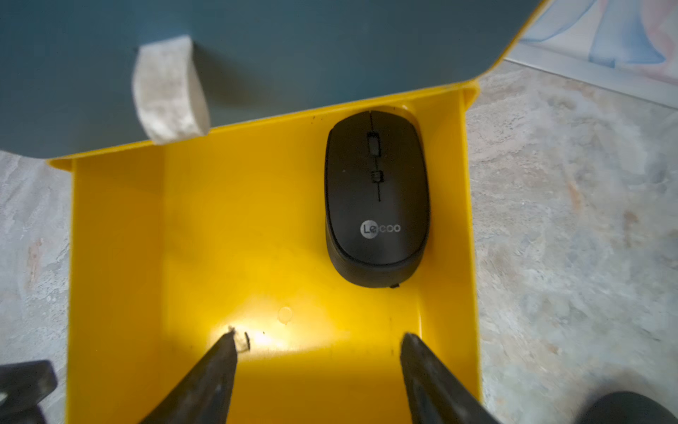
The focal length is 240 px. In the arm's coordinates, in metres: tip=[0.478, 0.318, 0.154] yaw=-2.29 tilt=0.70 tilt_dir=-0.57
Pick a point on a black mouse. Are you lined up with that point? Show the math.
Black mouse: at (378, 209)
Going straight down, the gripper lands at: (341, 315)
Offset right in the image ≈ 0.025 m
Offset up in the image ≈ 0.060 m
Image right, in the arm's axes = (cos(yaw), sin(yaw)) = (cos(-2.29), sin(-2.29)) = (-0.659, -0.752)
Image up, in the arm's axes = (-sin(yaw), cos(yaw)) = (0.752, -0.659)
Move = offset right × image right + offset up × image up = 0.025 × (-0.659, -0.752) + 0.060 × (0.752, -0.659) = (0.029, -0.058) m
Target = tip + move = (0.478, 0.318) + (0.029, -0.058) = (0.507, 0.260) m
Length of the move = √(0.029² + (-0.058)²) = 0.065 m
Lined up (within 0.02 m)? 0.065 ≥ 0.02, so no
